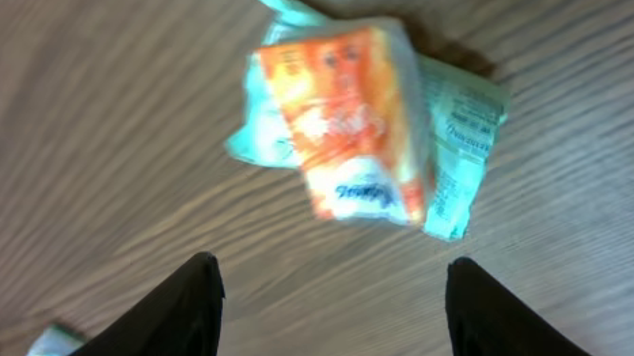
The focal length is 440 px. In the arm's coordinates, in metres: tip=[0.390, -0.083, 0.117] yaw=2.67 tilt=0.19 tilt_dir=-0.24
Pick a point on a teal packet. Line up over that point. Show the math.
Teal packet: pixel (466, 102)
Where the gripper would land: (379, 129)
Offset right in the image ~ 0.030 m
Offset up in the image ~ 0.004 m
Image right, in the arm's axes = (cos(yaw), sin(yaw)) = (cos(2.67), sin(2.67)) = (-0.891, 0.454)
Image up, in the arm's axes = (-sin(yaw), cos(yaw)) = (-0.454, -0.891)
Move = offset right * image right + offset up * image up = 0.030 * (-0.891, 0.454) + 0.004 * (-0.454, -0.891) = (-0.029, 0.010) m
Goal = tip + move = (0.390, -0.083) + (-0.029, 0.010) = (0.361, -0.073) m
Distance to move = sqrt((-0.029)**2 + 0.010**2) = 0.031 m
Lined up before the move (within 0.02 m)? 0.031 >= 0.02, so no
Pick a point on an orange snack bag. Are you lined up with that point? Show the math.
Orange snack bag: pixel (342, 75)
Where the gripper would land: (379, 129)
Offset right in the image ~ -0.014 m
Offset up in the image ~ 0.018 m
Image right, in the arm's axes = (cos(yaw), sin(yaw)) = (cos(2.67), sin(2.67)) = (-0.891, 0.454)
Image up, in the arm's axes = (-sin(yaw), cos(yaw)) = (-0.454, -0.891)
Move = offset right * image right + offset up * image up = -0.014 * (-0.891, 0.454) + 0.018 * (-0.454, -0.891) = (0.004, -0.022) m
Goal = tip + move = (0.390, -0.083) + (0.004, -0.022) = (0.394, -0.105) m
Distance to move = sqrt(0.004**2 + (-0.022)**2) = 0.022 m
Lined up (within 0.02 m)? 0.022 >= 0.02, so no
